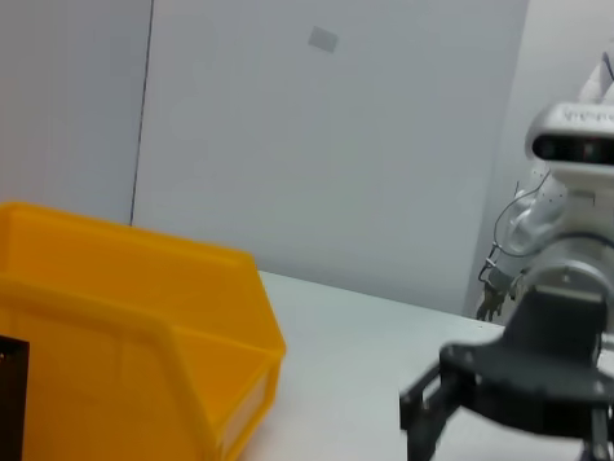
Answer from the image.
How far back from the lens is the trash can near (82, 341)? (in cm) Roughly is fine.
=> Roughly 41 cm.
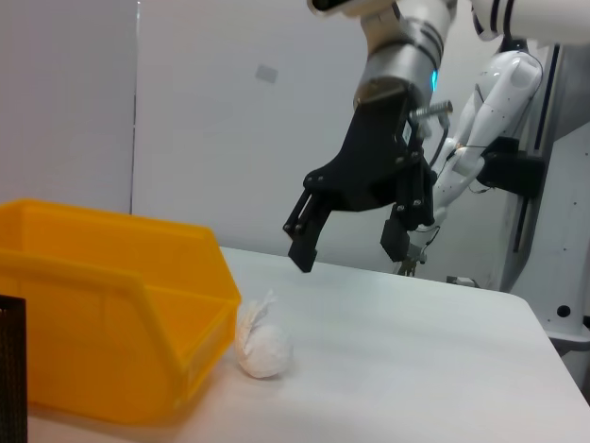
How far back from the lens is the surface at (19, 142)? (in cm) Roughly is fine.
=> Roughly 62 cm.
